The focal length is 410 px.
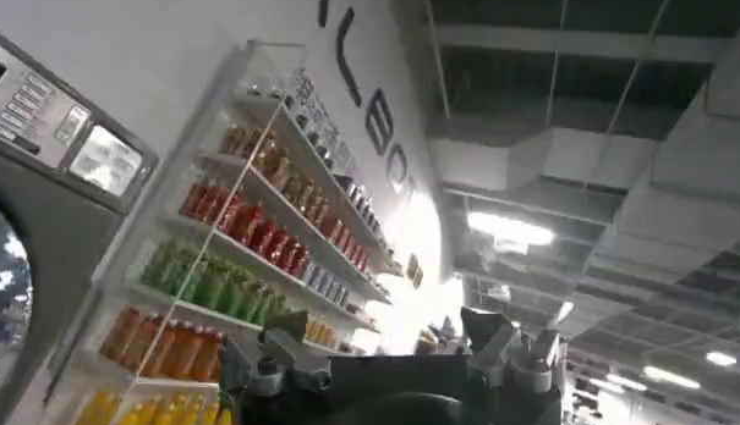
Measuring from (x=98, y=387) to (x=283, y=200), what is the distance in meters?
1.064

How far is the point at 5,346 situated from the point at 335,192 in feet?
6.547

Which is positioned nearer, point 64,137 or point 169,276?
point 64,137

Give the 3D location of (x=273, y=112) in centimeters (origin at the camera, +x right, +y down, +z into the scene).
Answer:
(-43.4, -44.6, 183.0)

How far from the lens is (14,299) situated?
581 mm

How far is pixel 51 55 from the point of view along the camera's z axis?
1.293 meters

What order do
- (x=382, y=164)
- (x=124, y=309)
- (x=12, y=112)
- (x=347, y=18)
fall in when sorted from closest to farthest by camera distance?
1. (x=12, y=112)
2. (x=124, y=309)
3. (x=347, y=18)
4. (x=382, y=164)

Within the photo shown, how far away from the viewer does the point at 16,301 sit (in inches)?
22.98

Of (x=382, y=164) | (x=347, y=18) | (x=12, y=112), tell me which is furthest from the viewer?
(x=382, y=164)

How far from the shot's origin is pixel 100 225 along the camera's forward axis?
68.3 centimetres

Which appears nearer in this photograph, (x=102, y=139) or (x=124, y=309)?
(x=102, y=139)

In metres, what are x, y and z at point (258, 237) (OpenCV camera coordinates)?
(-0.562, 0.127, 2.040)

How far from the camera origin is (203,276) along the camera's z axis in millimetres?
1802

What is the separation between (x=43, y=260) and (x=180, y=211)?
122.7 centimetres

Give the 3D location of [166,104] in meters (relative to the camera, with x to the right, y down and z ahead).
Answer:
(-0.858, -0.456, 1.713)

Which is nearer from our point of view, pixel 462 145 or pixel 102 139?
pixel 102 139

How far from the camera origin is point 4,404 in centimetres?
61.2

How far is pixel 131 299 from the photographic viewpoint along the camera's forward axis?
5.245 feet

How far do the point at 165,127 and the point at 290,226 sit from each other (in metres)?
0.882

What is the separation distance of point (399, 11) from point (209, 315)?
2.990 m

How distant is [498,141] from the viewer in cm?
472.9

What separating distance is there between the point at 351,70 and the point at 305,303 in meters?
1.754

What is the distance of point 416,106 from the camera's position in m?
4.511
